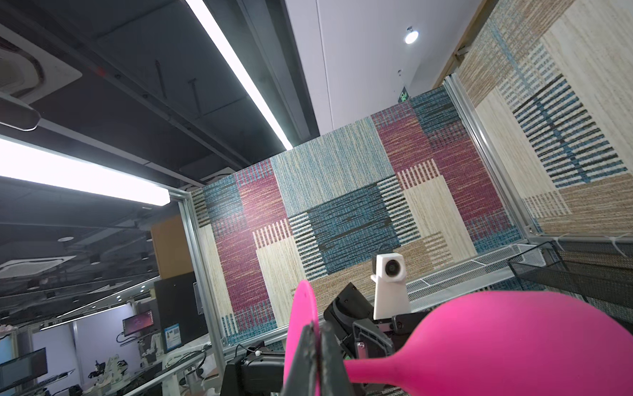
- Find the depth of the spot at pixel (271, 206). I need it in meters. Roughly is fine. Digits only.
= 0.85
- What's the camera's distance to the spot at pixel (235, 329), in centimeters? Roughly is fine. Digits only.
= 80
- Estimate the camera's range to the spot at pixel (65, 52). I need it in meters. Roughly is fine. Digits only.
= 1.62
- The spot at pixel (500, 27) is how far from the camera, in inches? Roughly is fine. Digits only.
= 23
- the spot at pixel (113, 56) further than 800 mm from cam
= Yes.
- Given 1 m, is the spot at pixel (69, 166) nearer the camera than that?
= Yes.
